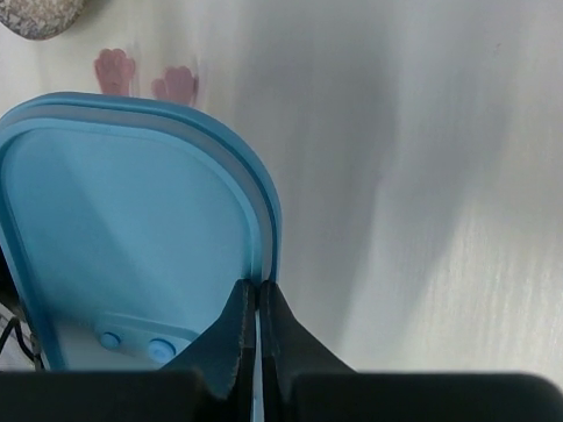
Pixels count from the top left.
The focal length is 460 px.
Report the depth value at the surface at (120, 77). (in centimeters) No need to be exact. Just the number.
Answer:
31
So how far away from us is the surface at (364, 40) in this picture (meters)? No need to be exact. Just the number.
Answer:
0.20
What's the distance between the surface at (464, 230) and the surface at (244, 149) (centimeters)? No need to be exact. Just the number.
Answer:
11
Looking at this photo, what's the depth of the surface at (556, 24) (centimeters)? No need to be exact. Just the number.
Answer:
16
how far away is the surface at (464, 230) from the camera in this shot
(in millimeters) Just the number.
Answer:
190
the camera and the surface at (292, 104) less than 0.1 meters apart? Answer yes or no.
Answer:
No.
